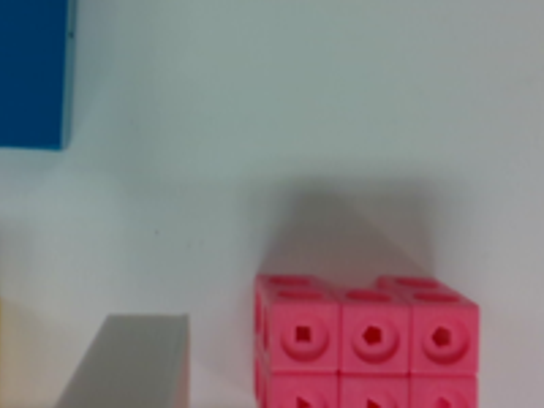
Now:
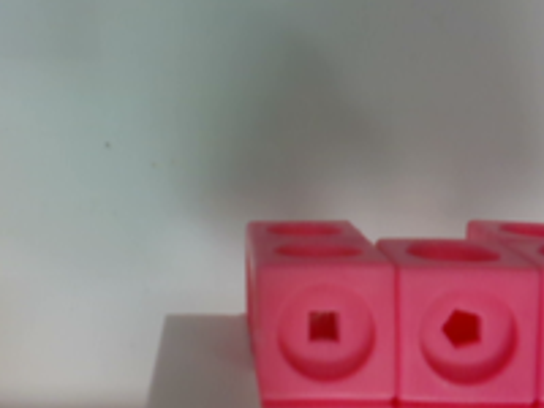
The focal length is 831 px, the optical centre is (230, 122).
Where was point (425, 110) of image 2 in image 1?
[376, 209]
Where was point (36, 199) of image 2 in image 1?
[108, 272]
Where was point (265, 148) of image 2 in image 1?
[264, 236]
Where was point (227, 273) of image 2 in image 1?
[238, 323]
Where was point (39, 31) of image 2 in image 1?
[111, 158]
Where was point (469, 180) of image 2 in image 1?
[407, 258]
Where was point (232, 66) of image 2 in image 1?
[242, 180]
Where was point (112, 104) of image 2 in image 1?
[160, 207]
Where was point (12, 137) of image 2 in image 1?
[92, 230]
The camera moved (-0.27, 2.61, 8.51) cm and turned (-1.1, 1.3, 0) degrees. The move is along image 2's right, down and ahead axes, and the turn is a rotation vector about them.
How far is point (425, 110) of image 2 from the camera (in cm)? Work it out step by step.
In image 1: (376, 209)
Lens distortion: small
With the camera's turn undone = (376, 209) rotated by (1.1, -1.3, 0) degrees = (356, 193)
Shift in y = 193 − 110 = 83 px
Pixels from centre = 193 − 122 = 71 px
Depth = (focal length × move down − pixels from centre × move ahead) ÷ shift = (831 × 2.61 − 71 × 8.51) ÷ 83 = (2168.91 − 604.21) ÷ 83 = 1564.7 ÷ 83 = 18.9 cm
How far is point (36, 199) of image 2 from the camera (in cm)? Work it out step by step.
In image 1: (108, 272)
Lens distortion: small
With the camera's turn undone = (108, 272) rotated by (1.1, -1.3, 0) degrees = (89, 256)
Shift in y = 256 − 199 = 57 px
Pixels from centre = 256 − 122 = 134 px
Depth = (focal length × move down − pixels from centre × move ahead) ÷ shift = (831 × 2.61 − 134 × 8.51) ÷ 57 = (2168.91 − 1140.34) ÷ 57 = 1028.57 ÷ 57 = 18.0 cm
